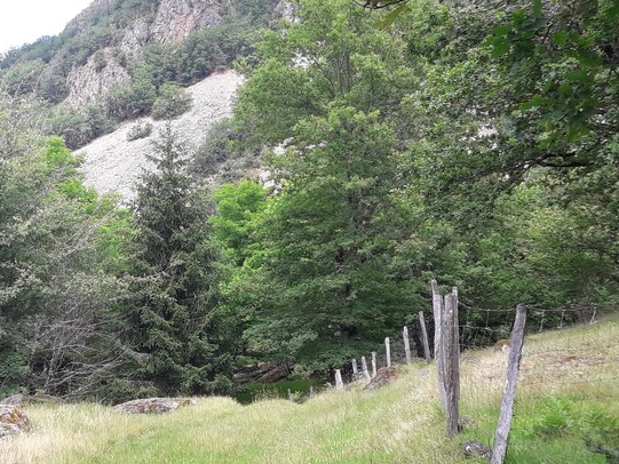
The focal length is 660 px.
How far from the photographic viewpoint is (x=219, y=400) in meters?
20.7

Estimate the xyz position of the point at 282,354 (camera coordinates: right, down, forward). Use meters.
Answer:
(-1.26, 5.30, 28.64)

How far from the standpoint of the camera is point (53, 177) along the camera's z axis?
89.3 feet

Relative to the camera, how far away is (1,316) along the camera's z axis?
21281 millimetres

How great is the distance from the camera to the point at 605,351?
1244 cm

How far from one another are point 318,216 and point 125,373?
10541mm

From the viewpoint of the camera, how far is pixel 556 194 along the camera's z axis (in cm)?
2779

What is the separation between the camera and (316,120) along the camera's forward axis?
27.7 metres

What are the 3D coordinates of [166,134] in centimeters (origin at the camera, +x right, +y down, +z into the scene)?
(-602, -410, 2736)

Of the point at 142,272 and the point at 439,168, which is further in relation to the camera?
the point at 142,272

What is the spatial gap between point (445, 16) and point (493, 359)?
7.44m

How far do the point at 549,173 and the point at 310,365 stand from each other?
41.1ft

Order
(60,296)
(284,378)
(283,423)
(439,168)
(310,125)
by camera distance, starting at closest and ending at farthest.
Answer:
1. (283,423)
2. (439,168)
3. (60,296)
4. (310,125)
5. (284,378)

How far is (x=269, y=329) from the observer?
2849cm

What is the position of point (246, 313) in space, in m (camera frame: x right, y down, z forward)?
(-2.98, 3.80, 30.60)

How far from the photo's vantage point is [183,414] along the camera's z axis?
16.8m

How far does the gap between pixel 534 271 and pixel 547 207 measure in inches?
159

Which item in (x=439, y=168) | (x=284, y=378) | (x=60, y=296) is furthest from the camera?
(x=284, y=378)

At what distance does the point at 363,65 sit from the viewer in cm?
2897

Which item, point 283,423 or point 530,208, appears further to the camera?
point 530,208

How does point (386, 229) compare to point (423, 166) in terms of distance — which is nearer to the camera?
point (423, 166)

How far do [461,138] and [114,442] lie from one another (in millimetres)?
11260

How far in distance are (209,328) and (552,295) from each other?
15.9 m
